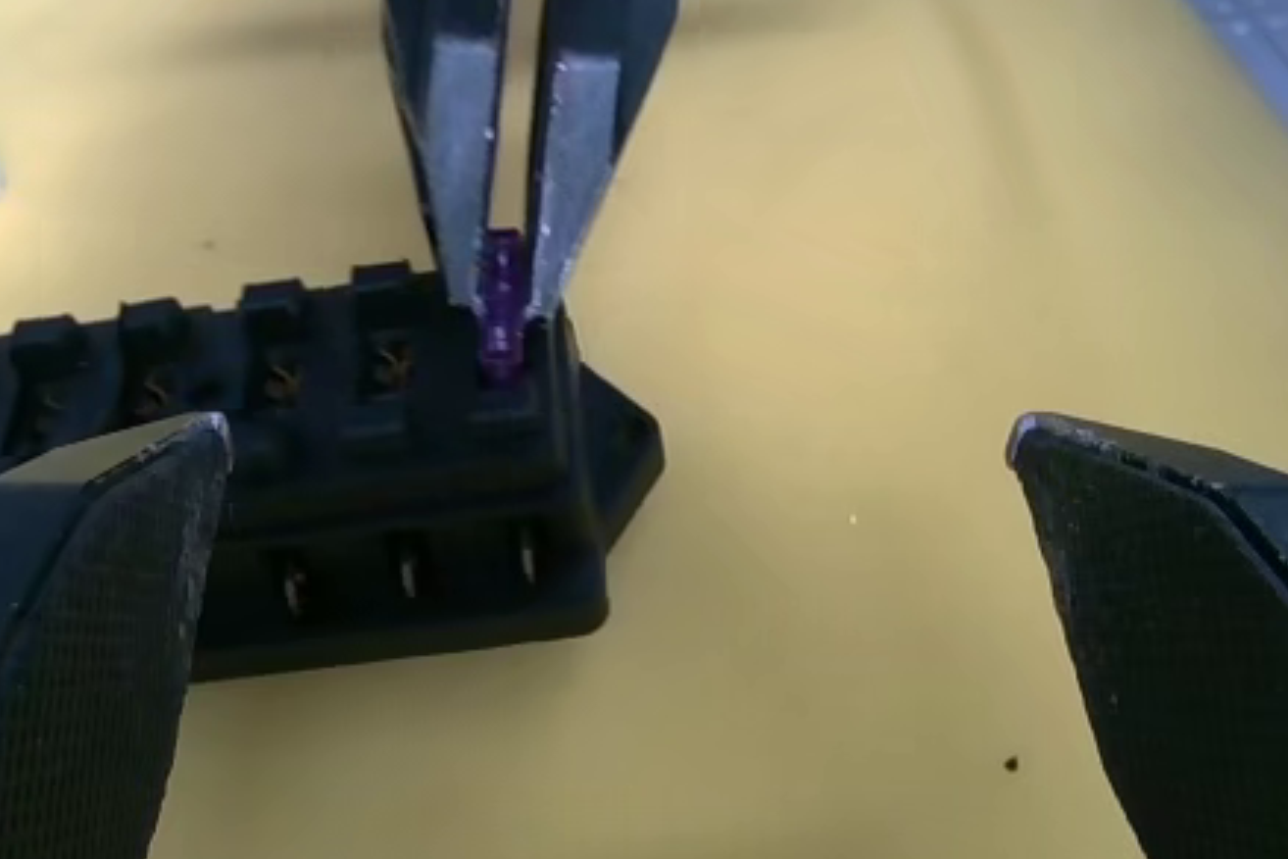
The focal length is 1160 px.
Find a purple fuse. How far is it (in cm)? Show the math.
Pixel: (504, 301)
Edge pixels: (497, 381), (507, 231)
Span in the image = √((507 − 497)² + (381 − 231)²) = 150 px
Actual span ≈ 1.8 cm
Distance = focal length × actual span ÷ span in the image = 1160 × 1.8 ÷ 150 = 13.9 cm
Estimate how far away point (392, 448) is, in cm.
13.6
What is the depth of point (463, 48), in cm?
13.7
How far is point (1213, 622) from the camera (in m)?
0.074
